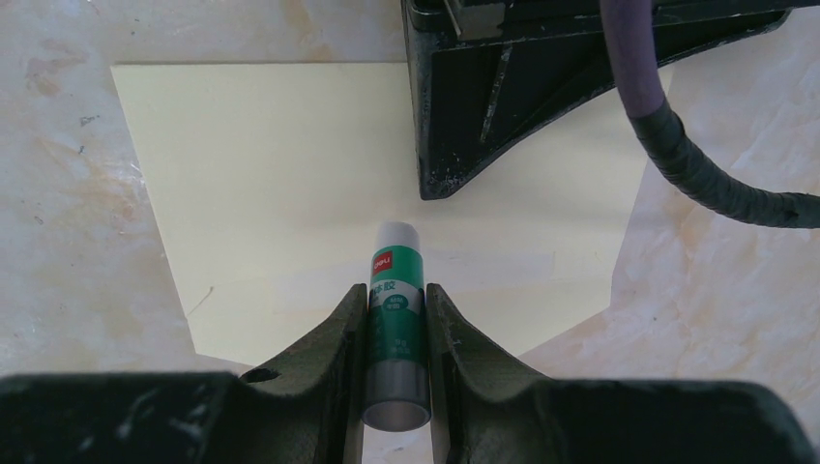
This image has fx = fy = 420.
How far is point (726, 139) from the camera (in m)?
0.204
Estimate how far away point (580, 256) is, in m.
0.221
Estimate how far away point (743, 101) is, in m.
0.195
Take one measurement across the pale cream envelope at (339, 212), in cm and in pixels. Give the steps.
Real span: about 22.0 cm
Edge pixels: (155, 214), (629, 211)
Apparent span = sqrt((629 - 155)^2 + (214 - 211)^2) = 474 px
